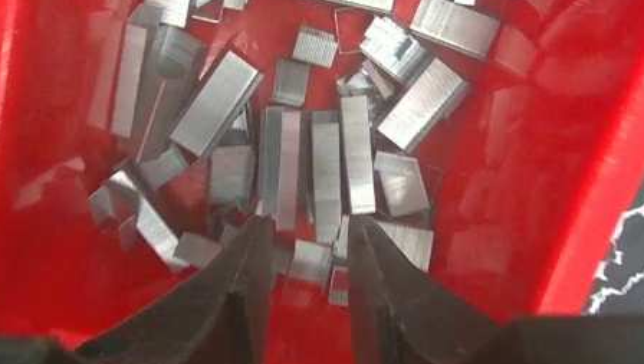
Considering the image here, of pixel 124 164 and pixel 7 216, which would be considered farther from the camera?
pixel 124 164

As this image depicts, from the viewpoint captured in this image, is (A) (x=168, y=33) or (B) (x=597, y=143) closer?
(B) (x=597, y=143)

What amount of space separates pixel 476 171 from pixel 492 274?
32 millimetres

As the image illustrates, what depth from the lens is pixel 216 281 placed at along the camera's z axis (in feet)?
0.34

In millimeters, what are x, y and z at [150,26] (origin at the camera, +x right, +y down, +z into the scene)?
(-46, -41, 163)

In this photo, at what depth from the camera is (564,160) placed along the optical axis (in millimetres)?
121

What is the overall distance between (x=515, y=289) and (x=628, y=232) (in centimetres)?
9.3

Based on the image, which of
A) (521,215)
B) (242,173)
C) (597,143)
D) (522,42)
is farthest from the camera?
(242,173)

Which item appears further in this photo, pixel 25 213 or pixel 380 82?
pixel 380 82

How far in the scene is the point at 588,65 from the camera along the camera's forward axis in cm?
12.1

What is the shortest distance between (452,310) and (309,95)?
100mm

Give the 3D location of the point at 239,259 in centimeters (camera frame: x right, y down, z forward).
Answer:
(-1.5, 1.3, 11.2)

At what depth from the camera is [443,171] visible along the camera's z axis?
186 mm

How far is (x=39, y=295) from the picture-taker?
151 mm

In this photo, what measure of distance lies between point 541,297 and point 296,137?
0.08m

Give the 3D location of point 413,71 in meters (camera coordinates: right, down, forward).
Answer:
(0.026, -0.031, 0.174)

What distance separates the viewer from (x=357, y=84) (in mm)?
173

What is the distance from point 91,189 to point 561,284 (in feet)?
0.41

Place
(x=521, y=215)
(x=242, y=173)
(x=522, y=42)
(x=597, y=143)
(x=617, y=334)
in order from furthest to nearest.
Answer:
(x=242, y=173)
(x=522, y=42)
(x=521, y=215)
(x=597, y=143)
(x=617, y=334)

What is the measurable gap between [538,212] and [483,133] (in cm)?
4.4

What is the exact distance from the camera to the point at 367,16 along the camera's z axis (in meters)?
0.17

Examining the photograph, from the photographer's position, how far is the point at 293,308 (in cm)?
20.1

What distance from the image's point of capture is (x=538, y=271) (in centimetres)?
12.3
